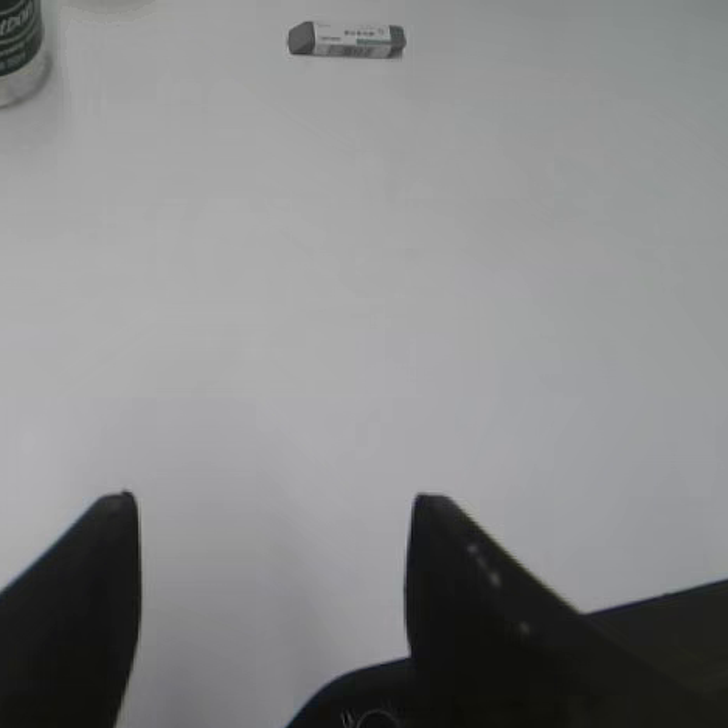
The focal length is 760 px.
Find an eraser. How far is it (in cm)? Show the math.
Location: (348, 38)
Opposite edges: (287, 37), (405, 42)
Span in the image = sqrt((405 - 287)**2 + (42 - 37)**2) = 118 px
Physical span ~ 6.7 cm
Depth = focal length * physical span / span in the image = 760 * 6.7 / 118 = 43.2 cm
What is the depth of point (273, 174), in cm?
39.6
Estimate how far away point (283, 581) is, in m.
0.325
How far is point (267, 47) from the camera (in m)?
0.424
